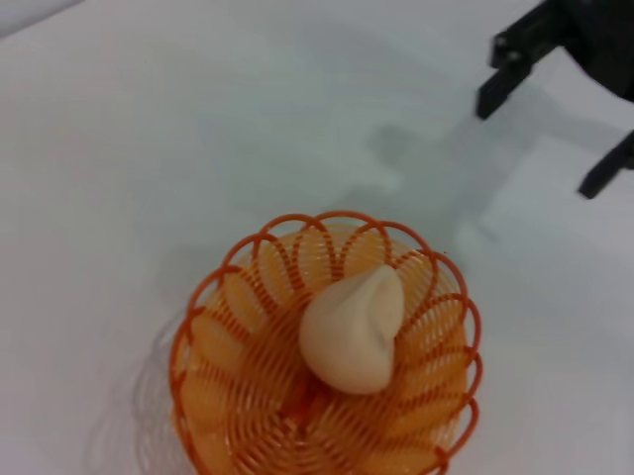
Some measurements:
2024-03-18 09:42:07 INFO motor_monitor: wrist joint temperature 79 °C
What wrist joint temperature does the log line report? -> The log line reports a wrist joint temperature of 79 °C.
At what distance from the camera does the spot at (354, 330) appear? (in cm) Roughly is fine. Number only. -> 28
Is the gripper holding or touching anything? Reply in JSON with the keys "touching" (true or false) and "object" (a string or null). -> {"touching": false, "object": null}
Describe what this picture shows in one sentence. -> An orange-red woven basket with a looped rim sits on a pale surface with a smooth, cream-coloured object inside it, while dark gripper fingers show at the upper right.
